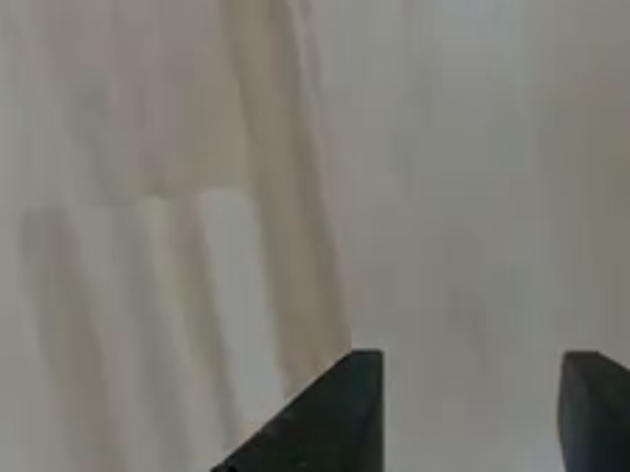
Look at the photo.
Question: Find the real distance, not the image one, between the surface at <400, 470> and the surface at <201, 139>. Use inches. Just the number.
Answer: 2.4

Question: Please determine how far apart the surface at <7, 71> and the surface at <535, 108> are. Use inches. Just the number.
Answer: 3.3

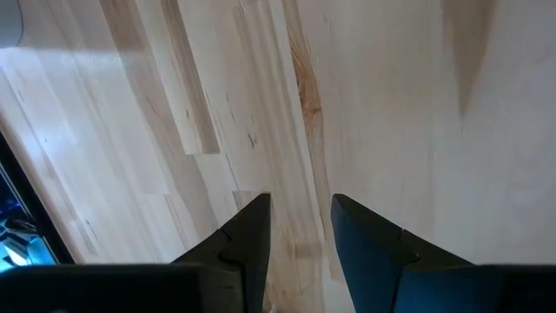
Question: Find the real distance, not the image one, between the surface at <357, 160> and the surface at <169, 189>. Use inches. Just the number.
Answer: 8.2

Question: Please determine how far apart the surface at <173, 127> and the surface at <426, 105> are. Use inches. Just the number.
Answer: 8.7

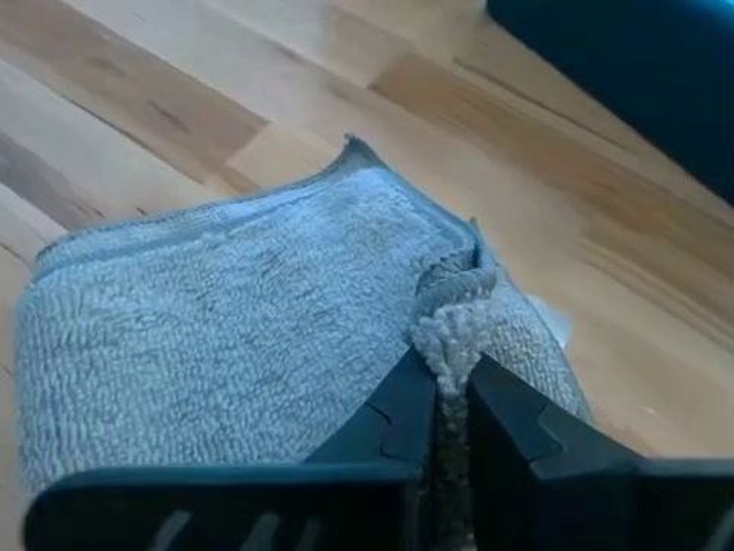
Question: Find the real distance, not the image one, between the surface at <595, 510> and the surface at <204, 352>. Use inches. Just the number.
Answer: 5.5

Question: Please determine how far apart the surface at <626, 412> and the surface at <317, 323> are. Use inches. Just the number.
Answer: 4.2

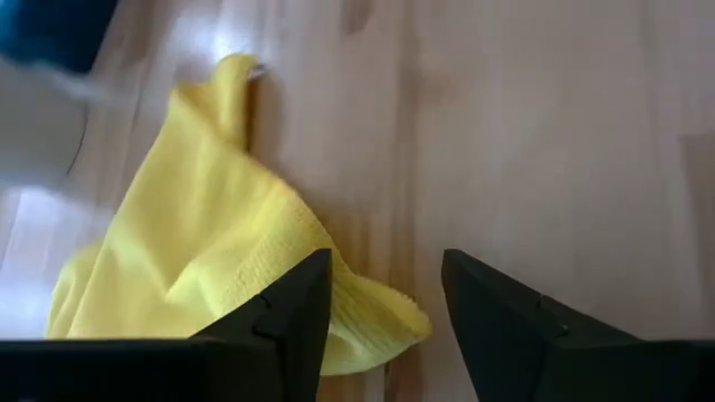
Question: Find the real distance, not the image one, between the surface at <441, 103> and the surface at <363, 112>. Use inches. Just the number.
Answer: 1.5

Question: Please determine how far apart the surface at <220, 163> and the surface at <696, 326> are. Use inches. Just the number.
Answer: 7.8

